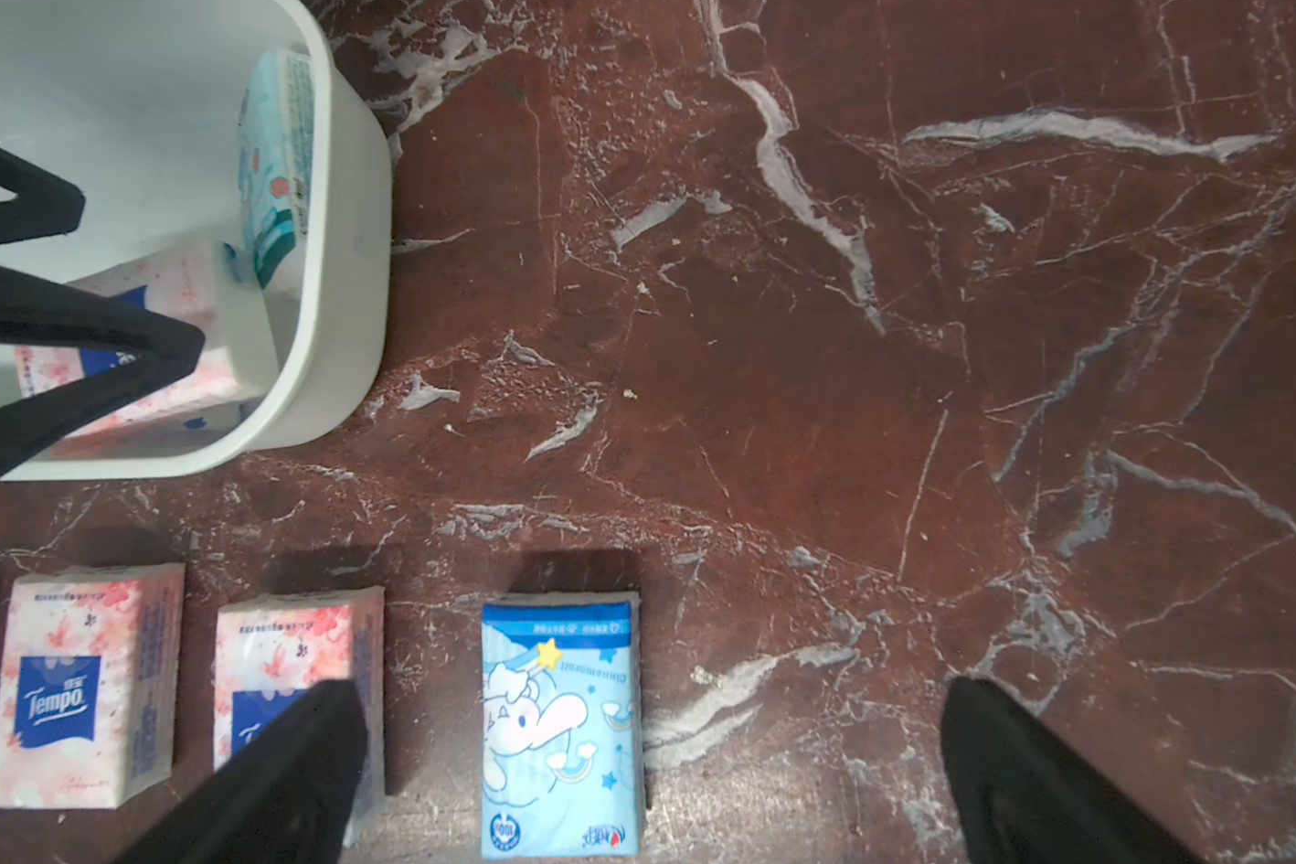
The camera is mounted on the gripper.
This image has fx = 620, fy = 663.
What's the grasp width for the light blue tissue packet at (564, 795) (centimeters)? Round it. 5
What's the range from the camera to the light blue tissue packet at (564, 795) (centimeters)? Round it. 20
